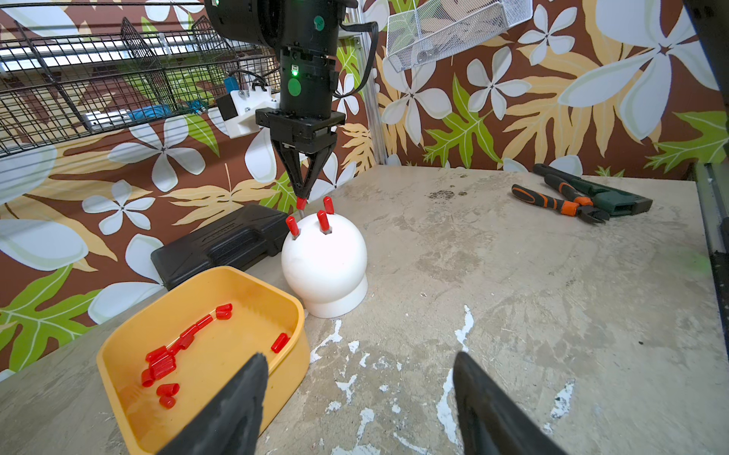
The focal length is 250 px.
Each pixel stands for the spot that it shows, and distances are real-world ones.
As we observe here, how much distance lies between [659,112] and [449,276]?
0.496 m

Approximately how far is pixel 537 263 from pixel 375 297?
0.739ft

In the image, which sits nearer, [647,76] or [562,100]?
[647,76]

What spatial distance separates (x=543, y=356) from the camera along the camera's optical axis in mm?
246

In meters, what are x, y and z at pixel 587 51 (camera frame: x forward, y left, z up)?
(0.482, -0.428, 0.305)

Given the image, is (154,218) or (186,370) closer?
(186,370)

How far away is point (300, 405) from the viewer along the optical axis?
257 millimetres

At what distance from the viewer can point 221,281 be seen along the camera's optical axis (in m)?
0.390

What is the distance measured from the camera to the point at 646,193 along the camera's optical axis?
423 mm

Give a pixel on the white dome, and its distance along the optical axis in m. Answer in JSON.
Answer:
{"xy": [323, 268], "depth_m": 0.303}

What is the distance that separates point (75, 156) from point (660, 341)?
2.663 ft

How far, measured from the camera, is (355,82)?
82.7cm

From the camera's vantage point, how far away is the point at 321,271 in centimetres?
30.4

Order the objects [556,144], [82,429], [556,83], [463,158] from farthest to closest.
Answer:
[463,158]
[556,144]
[556,83]
[82,429]

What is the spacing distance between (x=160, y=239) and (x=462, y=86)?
78.6 centimetres

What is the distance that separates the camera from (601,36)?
1.513 ft

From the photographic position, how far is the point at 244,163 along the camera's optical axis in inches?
24.67

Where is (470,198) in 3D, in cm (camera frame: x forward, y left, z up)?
(54.1, -23.0, 4.9)
